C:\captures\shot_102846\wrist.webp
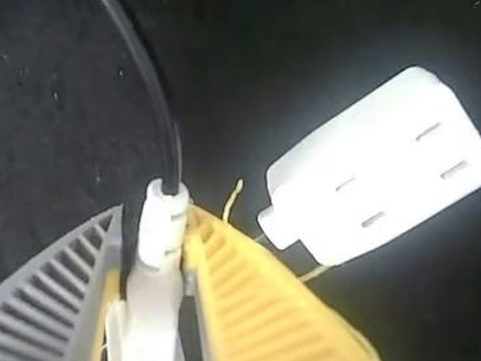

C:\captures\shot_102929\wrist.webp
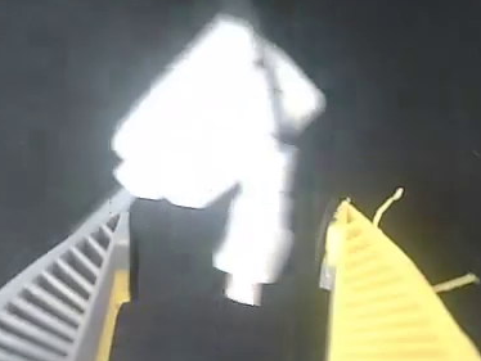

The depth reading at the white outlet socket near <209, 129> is 0.165 m.
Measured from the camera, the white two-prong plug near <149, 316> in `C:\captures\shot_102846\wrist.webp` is 0.128 m away.
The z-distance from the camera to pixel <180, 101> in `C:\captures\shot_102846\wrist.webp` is 0.147 m.
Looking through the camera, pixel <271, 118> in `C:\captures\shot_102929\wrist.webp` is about 0.167 m away.
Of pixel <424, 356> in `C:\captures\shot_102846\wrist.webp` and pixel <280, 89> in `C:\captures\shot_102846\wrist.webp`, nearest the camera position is pixel <280, 89> in `C:\captures\shot_102846\wrist.webp`.
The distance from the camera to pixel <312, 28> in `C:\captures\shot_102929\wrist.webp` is 0.166 m.
